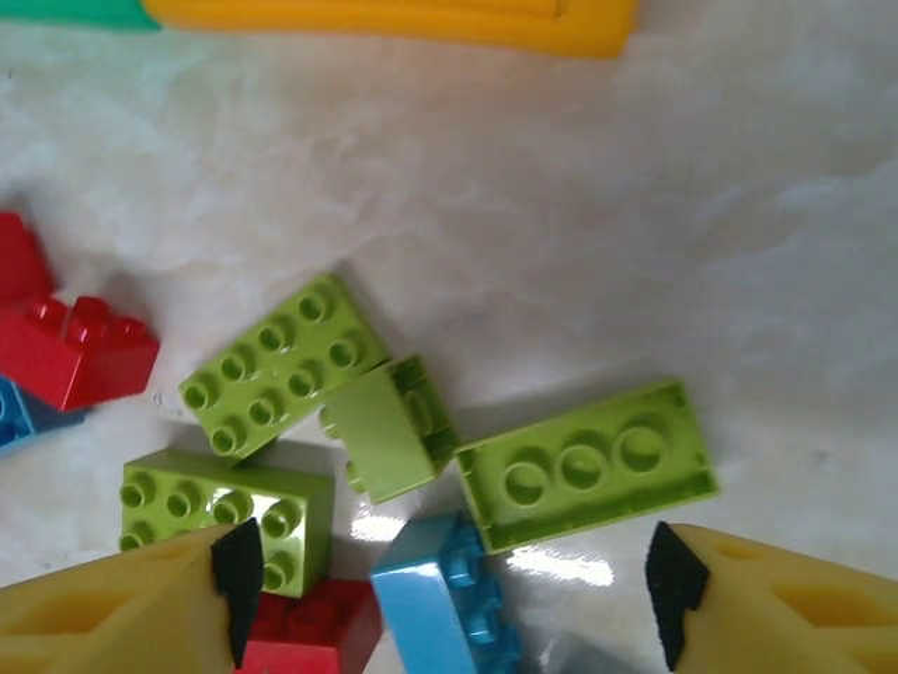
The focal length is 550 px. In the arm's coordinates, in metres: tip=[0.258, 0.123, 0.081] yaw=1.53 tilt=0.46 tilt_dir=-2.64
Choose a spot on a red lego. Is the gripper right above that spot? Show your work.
Red lego: pixel (82, 357)
Spot straight below the gripper: (507, 453)
Gap right in the image ~ -0.119 m
Gap up in the image ~ 0.027 m
Image right, in the arm's axes = (cos(yaw), sin(yaw)) = (cos(1.53), sin(1.53)) = (0.041, 0.999)
Image up, in the arm's axes = (-sin(yaw), cos(yaw)) = (-0.999, 0.041)
Move = gap right * image right + gap up * image up = -0.119 * (0.041, 0.999) + 0.027 * (-0.999, 0.041) = (-0.032, -0.118) m
Target = tip + move = (0.258, 0.123) + (-0.032, -0.118) = (0.226, 0.005) m
Distance to move = sqrt((-0.032)**2 + (-0.118)**2) = 0.122 m
Lined up (within 0.02 m)? 0.122 >= 0.02, so no
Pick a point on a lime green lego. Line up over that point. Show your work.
Lime green lego: pixel (622, 457)
Spot straight below the gripper: (507, 453)
Gap right in the image ~ 0.031 m
Gap up in the image ~ 0.001 m
Image right, in the arm's axes = (cos(yaw), sin(yaw)) = (cos(1.53), sin(1.53)) = (0.041, 0.999)
Image up, in the arm's axes = (-sin(yaw), cos(yaw)) = (-0.999, 0.041)
Move = gap right * image right + gap up * image up = 0.031 * (0.041, 0.999) + 0.001 * (-0.999, 0.041) = (0.000, 0.031) m
Target = tip + move = (0.258, 0.123) + (0.000, 0.031) = (0.258, 0.154) m
Distance to move = sqrt(0.000**2 + 0.031**2) = 0.031 m
Already lined up (within 0.02 m)? 0.031 >= 0.02, so no
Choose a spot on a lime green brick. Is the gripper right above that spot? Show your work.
Lime green brick: pixel (313, 344)
Spot straight below the gripper: (507, 453)
Gap right in the image ~ -0.057 m
Gap up in the image ~ 0.030 m
Image right, in the arm's axes = (cos(yaw), sin(yaw)) = (cos(1.53), sin(1.53)) = (0.041, 0.999)
Image up, in the arm's axes = (-sin(yaw), cos(yaw)) = (-0.999, 0.041)
Move = gap right * image right + gap up * image up = -0.057 * (0.041, 0.999) + 0.030 * (-0.999, 0.041) = (-0.032, -0.056) m
Target = tip + move = (0.258, 0.123) + (-0.032, -0.056) = (0.226, 0.067) m
Distance to move = sqrt((-0.032)**2 + (-0.056)**2) = 0.064 m
Lined up (within 0.02 m)? 0.064 >= 0.02, so no
